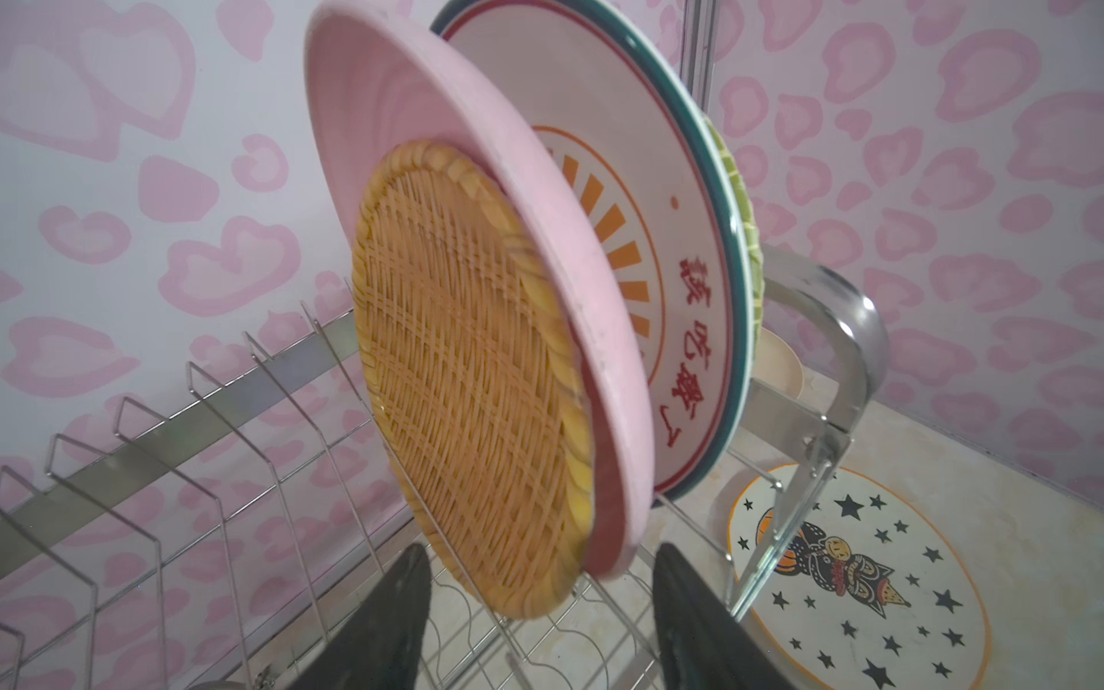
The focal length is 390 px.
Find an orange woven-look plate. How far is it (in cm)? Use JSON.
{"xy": [473, 377], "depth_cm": 14.8}
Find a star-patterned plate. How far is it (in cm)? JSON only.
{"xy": [868, 607], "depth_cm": 38.6}
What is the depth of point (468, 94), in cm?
7.2
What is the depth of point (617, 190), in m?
0.12
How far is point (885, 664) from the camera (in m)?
0.36
